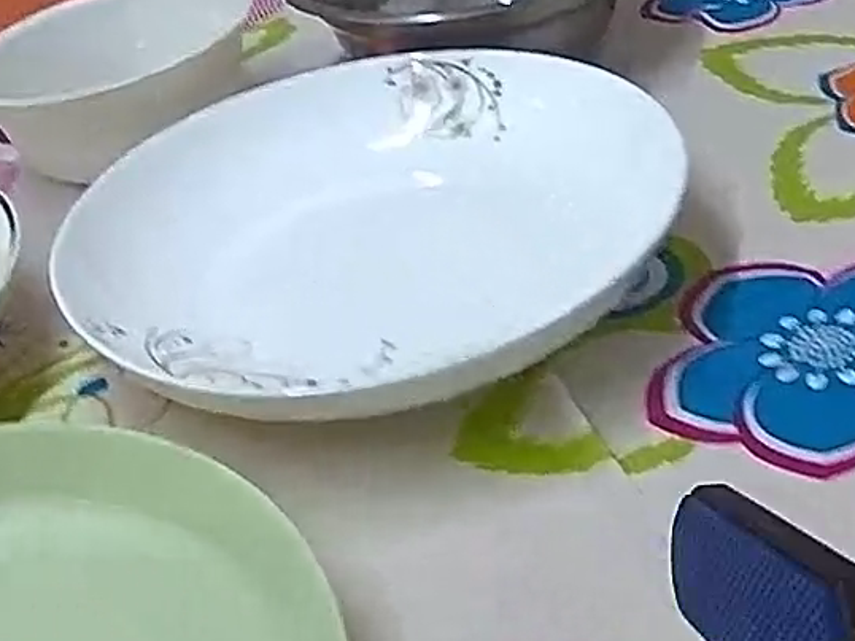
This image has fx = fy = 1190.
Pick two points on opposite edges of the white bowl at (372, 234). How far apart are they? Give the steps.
Actual size ≈ 17.0 cm
Edge pixels: (65, 314), (686, 159)
Size in the image = √((686 − 65)² + (314 − 159)²) = 640 px
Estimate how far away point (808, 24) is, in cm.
44.1
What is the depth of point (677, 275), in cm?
31.5
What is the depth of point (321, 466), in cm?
27.8
